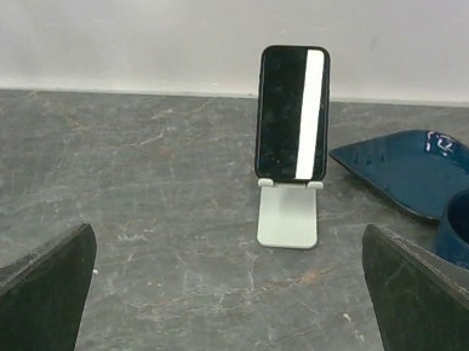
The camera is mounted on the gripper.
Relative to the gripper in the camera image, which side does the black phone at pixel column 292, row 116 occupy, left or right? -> right
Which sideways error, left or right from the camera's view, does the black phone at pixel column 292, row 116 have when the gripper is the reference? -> right
